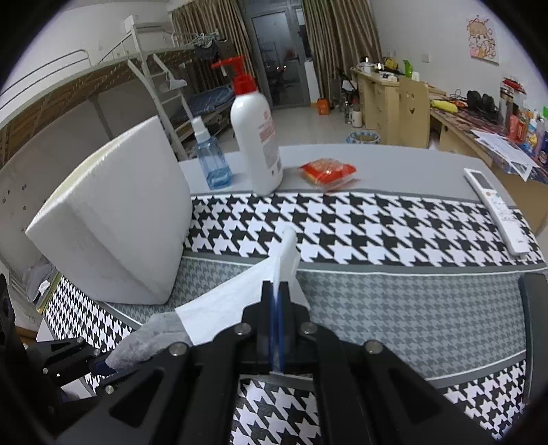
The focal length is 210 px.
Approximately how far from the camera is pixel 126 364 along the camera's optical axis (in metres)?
0.106

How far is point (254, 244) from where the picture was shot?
24.4cm

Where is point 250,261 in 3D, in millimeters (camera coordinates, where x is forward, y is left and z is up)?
(229, 27, -31)

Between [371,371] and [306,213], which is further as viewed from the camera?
[306,213]

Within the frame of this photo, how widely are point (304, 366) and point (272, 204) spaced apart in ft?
0.785

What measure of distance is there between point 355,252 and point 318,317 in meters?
0.079

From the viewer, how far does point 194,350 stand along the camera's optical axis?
0.225 ft

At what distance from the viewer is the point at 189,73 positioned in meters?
2.836

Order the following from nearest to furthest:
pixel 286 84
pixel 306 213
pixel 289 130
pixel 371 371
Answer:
pixel 371 371
pixel 306 213
pixel 289 130
pixel 286 84

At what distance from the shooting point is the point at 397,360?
0.179ft

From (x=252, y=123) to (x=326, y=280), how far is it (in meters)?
0.196

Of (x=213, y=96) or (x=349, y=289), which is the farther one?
(x=213, y=96)

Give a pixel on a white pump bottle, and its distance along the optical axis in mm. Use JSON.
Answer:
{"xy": [255, 137], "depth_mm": 239}

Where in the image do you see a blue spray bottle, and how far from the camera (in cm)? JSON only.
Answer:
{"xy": [210, 161], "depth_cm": 31.6}

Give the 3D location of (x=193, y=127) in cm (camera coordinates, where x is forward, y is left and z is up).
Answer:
(27.7, 12.4, 16.3)

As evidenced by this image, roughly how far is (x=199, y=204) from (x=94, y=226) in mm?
215

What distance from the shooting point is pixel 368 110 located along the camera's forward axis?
193.8cm

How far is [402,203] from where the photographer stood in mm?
241

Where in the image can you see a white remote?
(496, 209)

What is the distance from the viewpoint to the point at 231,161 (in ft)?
1.366

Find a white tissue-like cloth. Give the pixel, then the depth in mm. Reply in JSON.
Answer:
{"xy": [236, 301], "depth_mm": 139}

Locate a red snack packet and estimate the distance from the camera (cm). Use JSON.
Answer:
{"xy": [327, 170], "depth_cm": 27.8}
